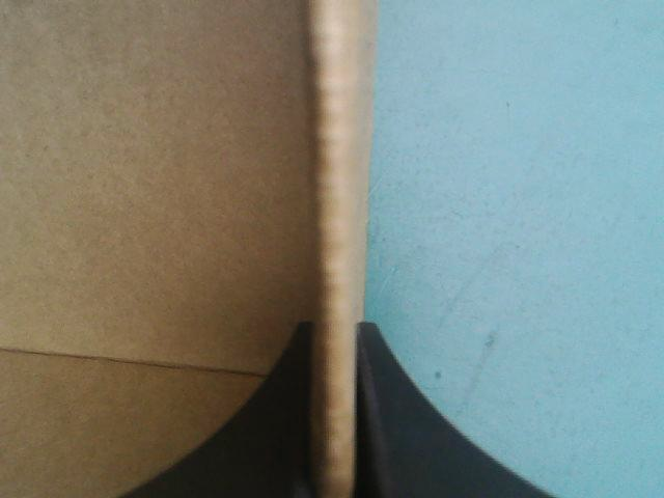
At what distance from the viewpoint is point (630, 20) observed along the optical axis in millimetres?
327

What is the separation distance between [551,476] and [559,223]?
0.150 metres

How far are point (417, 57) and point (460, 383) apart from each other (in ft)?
0.671

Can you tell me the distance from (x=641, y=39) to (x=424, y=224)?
180 mm

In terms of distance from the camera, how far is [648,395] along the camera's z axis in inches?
12.14

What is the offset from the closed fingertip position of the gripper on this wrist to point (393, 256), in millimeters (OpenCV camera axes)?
(38, -12, 196)

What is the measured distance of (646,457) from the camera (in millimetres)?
305

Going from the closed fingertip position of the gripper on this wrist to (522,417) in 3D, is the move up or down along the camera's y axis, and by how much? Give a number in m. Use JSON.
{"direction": "down", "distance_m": 0.083}

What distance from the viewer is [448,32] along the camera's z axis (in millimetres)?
328

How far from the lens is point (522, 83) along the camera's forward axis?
32.5 cm

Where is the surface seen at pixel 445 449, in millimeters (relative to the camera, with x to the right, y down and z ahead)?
(16, 31, 71)

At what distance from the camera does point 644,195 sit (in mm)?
319

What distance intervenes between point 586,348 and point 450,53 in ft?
0.656

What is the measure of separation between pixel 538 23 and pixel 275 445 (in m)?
0.332

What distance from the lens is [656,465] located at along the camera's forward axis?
0.998ft

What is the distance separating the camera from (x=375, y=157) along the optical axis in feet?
1.062

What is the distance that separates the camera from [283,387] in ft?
0.290

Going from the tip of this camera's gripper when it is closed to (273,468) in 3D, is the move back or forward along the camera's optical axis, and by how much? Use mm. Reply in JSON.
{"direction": "back", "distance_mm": 57}

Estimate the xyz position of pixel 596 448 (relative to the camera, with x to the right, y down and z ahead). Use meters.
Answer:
(0.157, 0.133, 0.306)

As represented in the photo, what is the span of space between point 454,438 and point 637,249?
0.971 feet

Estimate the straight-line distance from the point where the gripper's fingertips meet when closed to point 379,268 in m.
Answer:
0.198

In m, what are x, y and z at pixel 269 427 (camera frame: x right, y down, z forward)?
(-0.009, 0.030, 0.076)
